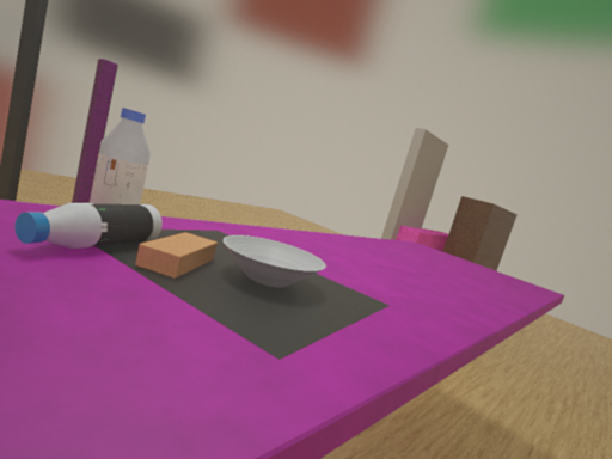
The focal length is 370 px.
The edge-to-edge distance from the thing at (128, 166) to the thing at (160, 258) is 3 inches.
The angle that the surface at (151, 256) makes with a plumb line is 0°.
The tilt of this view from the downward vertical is 82°.
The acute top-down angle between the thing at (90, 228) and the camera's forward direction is 18°.
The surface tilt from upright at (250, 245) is 45°.
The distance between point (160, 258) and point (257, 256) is 6 inches.
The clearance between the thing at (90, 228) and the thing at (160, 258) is 1 inch.
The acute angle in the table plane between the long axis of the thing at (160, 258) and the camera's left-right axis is 82°.
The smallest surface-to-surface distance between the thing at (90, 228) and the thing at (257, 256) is 3 inches.
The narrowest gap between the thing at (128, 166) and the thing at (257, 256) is 5 inches.
